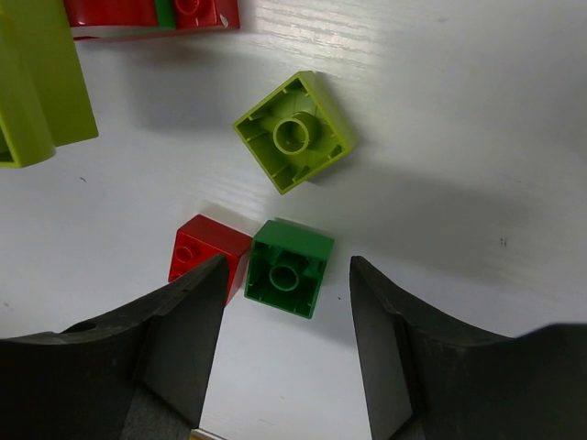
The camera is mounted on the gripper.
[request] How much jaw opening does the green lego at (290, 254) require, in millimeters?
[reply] The green lego at (290, 254): about 31 millimeters.
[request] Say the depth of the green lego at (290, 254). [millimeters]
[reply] 154 millimeters, roughly.
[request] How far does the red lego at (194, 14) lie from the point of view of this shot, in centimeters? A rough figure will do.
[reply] Somewhere near 13 centimeters.
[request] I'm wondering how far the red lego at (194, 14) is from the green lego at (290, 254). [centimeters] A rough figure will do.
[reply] Best guess: 10 centimeters.
